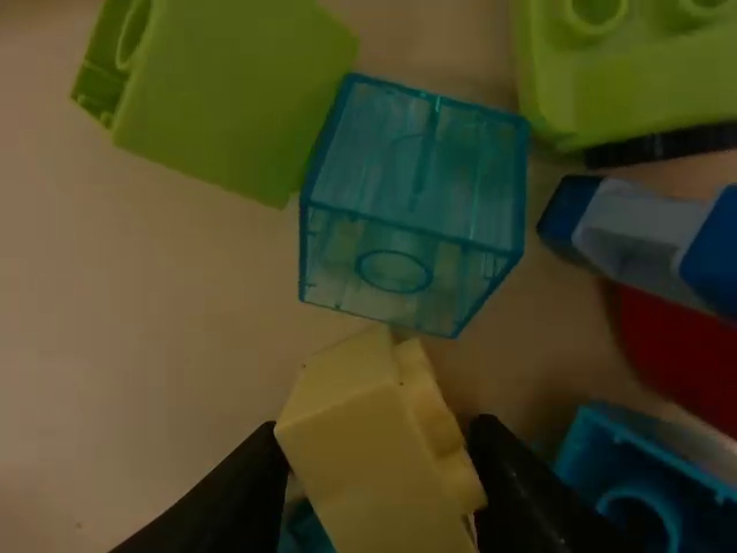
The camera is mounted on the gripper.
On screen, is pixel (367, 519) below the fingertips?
yes
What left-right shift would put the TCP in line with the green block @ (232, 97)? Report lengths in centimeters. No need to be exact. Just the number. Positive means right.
-2
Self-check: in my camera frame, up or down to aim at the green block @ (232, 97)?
up
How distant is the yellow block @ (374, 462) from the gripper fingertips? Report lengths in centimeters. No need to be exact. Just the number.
3
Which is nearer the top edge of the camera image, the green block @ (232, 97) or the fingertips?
the green block @ (232, 97)
